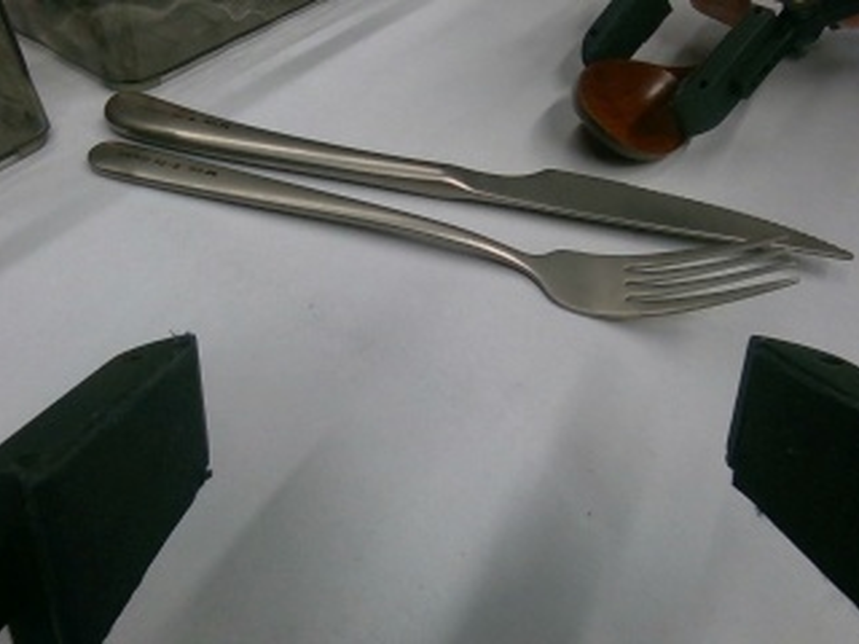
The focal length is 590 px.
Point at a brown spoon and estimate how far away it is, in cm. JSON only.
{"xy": [624, 95], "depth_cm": 20.2}
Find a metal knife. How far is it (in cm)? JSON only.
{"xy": [148, 119], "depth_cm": 17.5}
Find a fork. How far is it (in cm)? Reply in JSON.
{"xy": [616, 288], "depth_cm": 16.3}
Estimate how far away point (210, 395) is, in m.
0.130
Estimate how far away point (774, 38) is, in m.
0.191
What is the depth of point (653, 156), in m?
0.199
